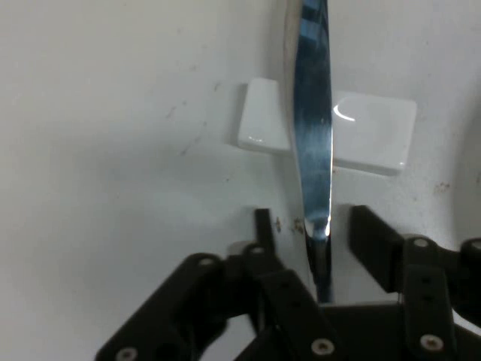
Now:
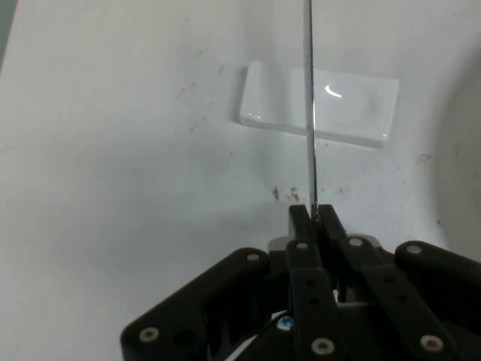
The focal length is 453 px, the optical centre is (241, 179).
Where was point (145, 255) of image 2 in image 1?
[130, 295]
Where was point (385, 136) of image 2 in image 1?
[403, 164]
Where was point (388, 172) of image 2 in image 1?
[403, 203]
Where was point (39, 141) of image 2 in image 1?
[9, 164]
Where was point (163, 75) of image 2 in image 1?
[152, 92]
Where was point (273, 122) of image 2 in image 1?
[277, 147]
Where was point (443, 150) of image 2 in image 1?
[463, 180]
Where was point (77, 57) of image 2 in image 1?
[54, 70]
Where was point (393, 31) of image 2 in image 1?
[407, 47]
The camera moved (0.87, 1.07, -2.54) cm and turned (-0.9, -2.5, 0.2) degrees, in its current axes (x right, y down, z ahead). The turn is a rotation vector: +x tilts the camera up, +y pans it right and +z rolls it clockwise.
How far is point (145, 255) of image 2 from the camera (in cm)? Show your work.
In image 1: (130, 295)
Lens distortion: small
Without the rotation = (130, 295) rotated by (0.9, 2.5, -0.2) degrees = (152, 287)
Parallax in y = 287 − 255 = 32 px
Pixels from centre = 287 − 179 = 108 px
Depth = (focal length × move down − pixels from centre × move ahead) ÷ parallax = (453 × 1.07 − 108 × (-2.54)) ÷ 32 = (484.71 − (-274.32)) ÷ 32 = 759.03 ÷ 32 = 23.7 cm
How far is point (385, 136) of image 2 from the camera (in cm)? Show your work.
In image 1: (403, 164)
Lens distortion: small
Without the rotation = (403, 164) rotated by (0.9, 2.5, -0.2) degrees = (426, 156)
Parallax in x = 426 − 385 = 41 px
Pixels from centre = 426 − 241 = 185 px
Depth = (focal length × move right − pixels from centre × move ahead) ÷ parallax = (453 × 0.87 − 185 × (-2.54)) ÷ 41 = (394.11 − (-469.9)) ÷ 41 = 864.01 ÷ 41 = 21.1 cm
